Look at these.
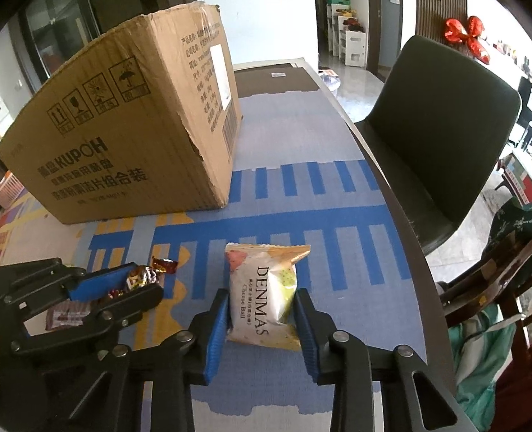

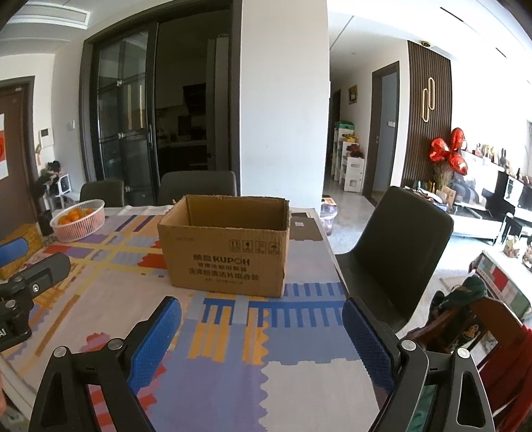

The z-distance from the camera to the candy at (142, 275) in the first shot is thirteen centimetres.
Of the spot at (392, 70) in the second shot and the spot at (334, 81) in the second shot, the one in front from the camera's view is the spot at (392, 70) in the second shot.
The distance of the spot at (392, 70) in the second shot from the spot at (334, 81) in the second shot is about two hundred twenty-seven centimetres.
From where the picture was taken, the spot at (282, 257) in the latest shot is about thirty-six centimetres away.
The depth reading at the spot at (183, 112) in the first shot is ten centimetres.
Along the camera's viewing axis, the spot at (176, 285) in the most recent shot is forty-two centimetres out.
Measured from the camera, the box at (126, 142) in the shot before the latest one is eleven centimetres away.
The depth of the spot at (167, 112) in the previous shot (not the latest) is ten centimetres.
